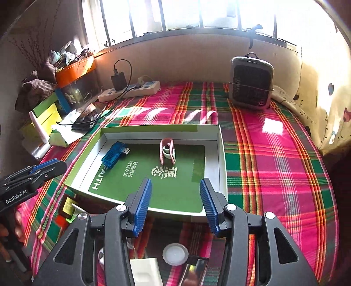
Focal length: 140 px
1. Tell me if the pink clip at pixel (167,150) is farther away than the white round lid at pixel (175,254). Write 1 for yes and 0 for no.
1
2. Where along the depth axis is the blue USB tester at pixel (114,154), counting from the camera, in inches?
9.0 inches
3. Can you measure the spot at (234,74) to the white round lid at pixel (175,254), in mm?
362 millimetres
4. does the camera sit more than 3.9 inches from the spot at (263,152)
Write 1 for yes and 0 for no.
1
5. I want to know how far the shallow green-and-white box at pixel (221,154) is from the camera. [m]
0.184 metres
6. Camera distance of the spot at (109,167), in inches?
8.8 inches
